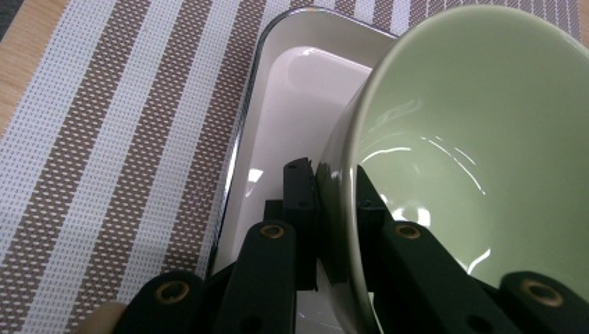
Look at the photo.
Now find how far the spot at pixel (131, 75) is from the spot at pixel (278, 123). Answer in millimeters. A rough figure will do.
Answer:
60
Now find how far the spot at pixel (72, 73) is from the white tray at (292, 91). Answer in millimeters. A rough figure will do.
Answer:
85
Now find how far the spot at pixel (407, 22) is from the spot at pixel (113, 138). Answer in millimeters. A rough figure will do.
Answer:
162
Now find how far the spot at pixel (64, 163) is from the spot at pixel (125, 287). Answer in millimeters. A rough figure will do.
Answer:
48
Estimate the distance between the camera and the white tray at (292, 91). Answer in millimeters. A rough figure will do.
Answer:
135
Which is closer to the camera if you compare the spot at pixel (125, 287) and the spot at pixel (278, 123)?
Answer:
spot at pixel (125, 287)
